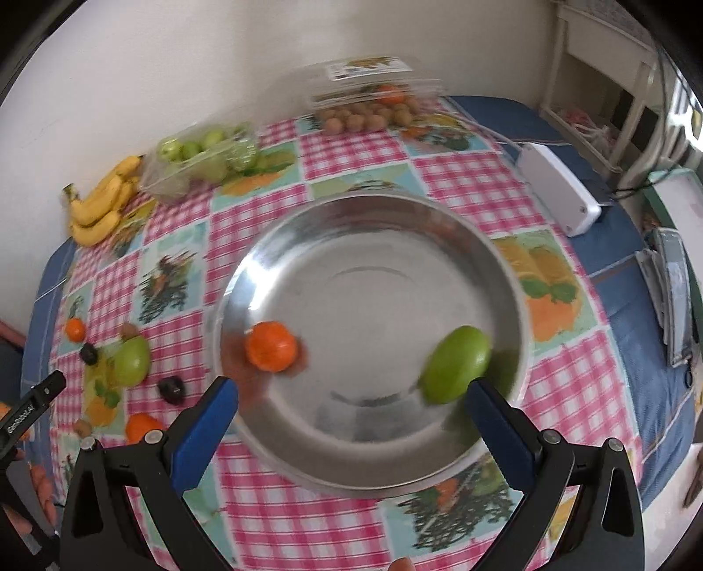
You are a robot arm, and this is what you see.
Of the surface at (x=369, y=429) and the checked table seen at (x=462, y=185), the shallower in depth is the surface at (x=369, y=429).
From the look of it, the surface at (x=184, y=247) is twenty-eight centimetres from the camera.
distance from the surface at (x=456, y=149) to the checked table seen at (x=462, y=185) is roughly seven centimetres
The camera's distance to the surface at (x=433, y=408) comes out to eighteen centimetres.
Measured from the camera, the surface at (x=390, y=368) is twenty centimetres away.
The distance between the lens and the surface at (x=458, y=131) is thirty-one centimetres.
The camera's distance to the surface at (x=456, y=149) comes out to twenty-nine centimetres.
